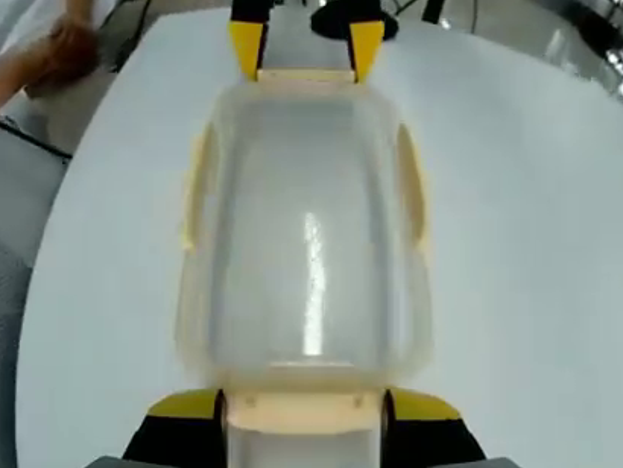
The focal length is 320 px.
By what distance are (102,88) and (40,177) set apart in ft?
1.398

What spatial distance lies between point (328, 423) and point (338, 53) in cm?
32.4

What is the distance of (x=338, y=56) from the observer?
29.7cm

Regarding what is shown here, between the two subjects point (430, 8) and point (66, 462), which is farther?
point (430, 8)

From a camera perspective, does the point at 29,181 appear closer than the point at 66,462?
No

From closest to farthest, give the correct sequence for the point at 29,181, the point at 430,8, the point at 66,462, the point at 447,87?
the point at 66,462 < the point at 29,181 < the point at 447,87 < the point at 430,8

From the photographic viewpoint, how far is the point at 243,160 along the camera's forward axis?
0.229 meters

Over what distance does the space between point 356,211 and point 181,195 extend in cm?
12.4

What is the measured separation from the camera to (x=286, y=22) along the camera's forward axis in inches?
12.94

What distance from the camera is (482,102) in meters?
0.287

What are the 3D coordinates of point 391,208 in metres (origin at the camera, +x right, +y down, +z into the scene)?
(0.055, -0.018, 0.218)

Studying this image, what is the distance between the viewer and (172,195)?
218mm

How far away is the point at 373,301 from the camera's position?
0.631ft

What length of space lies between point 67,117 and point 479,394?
0.739m

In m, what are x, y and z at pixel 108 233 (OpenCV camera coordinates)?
(-0.148, -0.002, 0.203)

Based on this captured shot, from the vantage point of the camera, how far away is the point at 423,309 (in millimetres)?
192

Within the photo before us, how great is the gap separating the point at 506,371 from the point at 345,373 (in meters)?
0.115

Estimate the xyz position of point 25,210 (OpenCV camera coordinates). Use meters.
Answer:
(-0.246, -0.024, 0.196)

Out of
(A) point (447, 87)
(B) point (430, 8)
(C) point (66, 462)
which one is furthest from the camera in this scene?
(B) point (430, 8)

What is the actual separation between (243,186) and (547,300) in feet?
0.814

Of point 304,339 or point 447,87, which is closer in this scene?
point 304,339

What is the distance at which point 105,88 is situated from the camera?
1.664ft

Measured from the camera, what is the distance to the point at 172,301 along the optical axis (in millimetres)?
186
